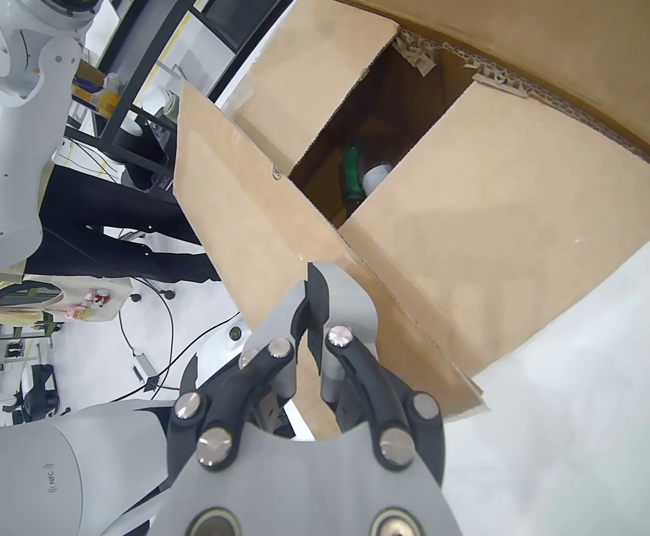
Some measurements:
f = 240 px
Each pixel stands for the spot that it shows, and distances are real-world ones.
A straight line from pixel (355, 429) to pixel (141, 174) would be 1.478 metres long.
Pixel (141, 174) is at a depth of 1.134 metres.
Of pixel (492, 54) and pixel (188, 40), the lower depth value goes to pixel (492, 54).
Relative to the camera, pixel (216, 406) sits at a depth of 0.064 metres.
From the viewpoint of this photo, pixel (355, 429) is 0.061 metres away.
